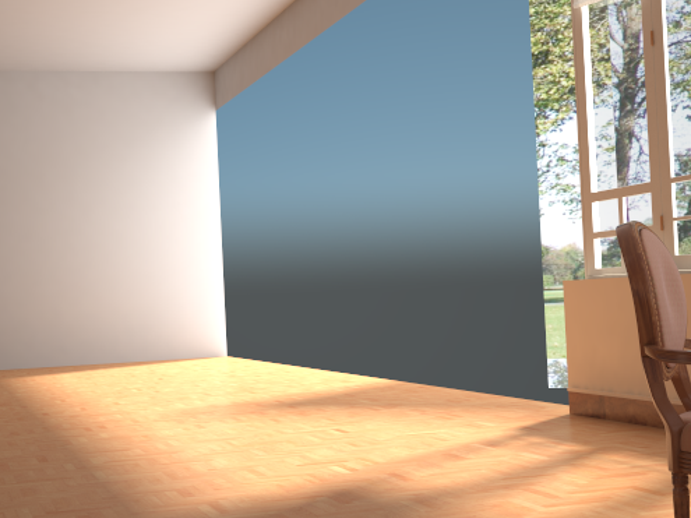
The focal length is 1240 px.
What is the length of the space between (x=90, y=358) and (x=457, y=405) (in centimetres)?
933

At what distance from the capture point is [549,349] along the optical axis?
13.7 m

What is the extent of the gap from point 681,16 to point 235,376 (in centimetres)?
719

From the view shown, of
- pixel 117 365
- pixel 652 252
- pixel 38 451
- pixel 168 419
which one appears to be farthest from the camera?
pixel 117 365

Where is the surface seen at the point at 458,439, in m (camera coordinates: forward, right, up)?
(6.45, 0.59, -0.94)

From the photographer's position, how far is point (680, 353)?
2942 mm

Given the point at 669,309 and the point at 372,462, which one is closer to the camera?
the point at 669,309

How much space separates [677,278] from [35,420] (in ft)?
20.3

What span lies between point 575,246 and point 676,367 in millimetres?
10456

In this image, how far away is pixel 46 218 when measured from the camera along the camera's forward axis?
16554 millimetres

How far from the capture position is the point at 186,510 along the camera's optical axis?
459 cm

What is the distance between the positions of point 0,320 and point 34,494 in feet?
38.3

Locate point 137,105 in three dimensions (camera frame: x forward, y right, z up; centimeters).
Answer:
(1702, -288, 212)

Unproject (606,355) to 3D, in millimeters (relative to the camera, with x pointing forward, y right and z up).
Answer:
(7043, 1469, -544)

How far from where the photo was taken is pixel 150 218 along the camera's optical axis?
669 inches

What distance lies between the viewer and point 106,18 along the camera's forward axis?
13831 mm

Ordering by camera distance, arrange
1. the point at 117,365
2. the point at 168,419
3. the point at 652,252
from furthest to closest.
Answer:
the point at 117,365 > the point at 168,419 > the point at 652,252

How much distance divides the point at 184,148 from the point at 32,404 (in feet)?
25.0

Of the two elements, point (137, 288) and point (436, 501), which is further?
point (137, 288)

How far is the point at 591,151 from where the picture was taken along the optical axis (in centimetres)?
744

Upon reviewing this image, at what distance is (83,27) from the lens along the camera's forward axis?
14.2 m

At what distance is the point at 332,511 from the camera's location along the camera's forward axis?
443cm

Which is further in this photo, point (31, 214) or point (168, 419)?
point (31, 214)
